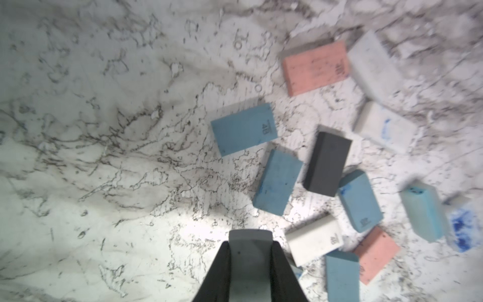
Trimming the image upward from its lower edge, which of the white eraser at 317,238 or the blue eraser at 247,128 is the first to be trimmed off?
the white eraser
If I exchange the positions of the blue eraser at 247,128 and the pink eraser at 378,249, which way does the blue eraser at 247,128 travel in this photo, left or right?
right
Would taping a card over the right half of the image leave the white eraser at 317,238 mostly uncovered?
no
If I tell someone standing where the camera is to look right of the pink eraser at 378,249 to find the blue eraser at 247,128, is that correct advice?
no
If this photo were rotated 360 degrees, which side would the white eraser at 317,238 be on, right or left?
right
